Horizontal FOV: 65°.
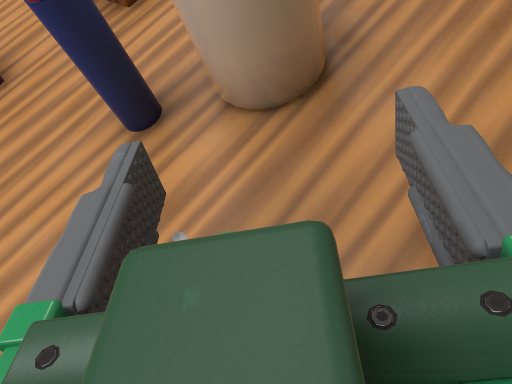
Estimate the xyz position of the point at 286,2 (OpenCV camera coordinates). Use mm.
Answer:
(16, -97, 205)

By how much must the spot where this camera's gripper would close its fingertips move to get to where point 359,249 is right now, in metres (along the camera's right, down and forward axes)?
(0.044, 0.045, 0.035)

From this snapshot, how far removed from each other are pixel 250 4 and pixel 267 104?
0.068m

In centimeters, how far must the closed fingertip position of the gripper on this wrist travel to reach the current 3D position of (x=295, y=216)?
6.4

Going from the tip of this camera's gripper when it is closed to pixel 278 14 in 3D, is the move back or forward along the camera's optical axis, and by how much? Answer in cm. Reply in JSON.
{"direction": "forward", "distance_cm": 5.0}

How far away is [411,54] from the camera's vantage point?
0.826 feet

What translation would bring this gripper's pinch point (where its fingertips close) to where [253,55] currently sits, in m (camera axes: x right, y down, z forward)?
(-0.007, -0.058, 0.066)

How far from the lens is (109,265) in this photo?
0.117m

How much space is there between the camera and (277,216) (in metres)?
0.214

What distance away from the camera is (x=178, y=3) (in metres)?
0.212

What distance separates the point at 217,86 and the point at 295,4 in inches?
2.91

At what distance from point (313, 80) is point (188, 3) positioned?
90 mm

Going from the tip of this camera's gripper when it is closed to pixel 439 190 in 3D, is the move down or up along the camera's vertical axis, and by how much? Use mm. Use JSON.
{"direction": "down", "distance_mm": 17}

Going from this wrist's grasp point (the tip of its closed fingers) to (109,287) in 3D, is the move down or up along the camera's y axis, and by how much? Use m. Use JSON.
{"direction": "down", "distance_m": 0.045}

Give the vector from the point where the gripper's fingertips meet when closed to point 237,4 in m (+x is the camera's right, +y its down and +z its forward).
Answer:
(-0.014, -0.074, 0.040)

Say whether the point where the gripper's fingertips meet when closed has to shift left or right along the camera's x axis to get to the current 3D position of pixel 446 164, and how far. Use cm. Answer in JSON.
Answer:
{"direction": "right", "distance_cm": 4.5}

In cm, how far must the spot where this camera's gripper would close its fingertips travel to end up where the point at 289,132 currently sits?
9.0

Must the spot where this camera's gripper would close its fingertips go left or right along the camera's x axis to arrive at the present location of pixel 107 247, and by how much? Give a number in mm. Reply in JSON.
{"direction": "left", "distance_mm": 47}

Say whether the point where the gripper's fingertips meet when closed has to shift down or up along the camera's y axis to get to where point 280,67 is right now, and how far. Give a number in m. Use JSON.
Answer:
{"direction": "up", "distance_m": 0.054}

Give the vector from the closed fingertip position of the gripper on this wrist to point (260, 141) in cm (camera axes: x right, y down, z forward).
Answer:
(-0.3, -1.3, 9.0)
